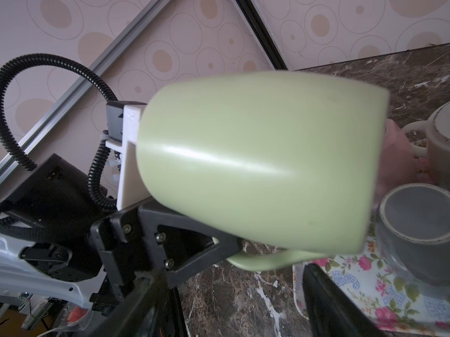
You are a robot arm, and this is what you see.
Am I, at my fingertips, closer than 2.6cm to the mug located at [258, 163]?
No
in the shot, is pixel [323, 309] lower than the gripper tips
Yes
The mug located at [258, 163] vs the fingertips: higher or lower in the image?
Higher
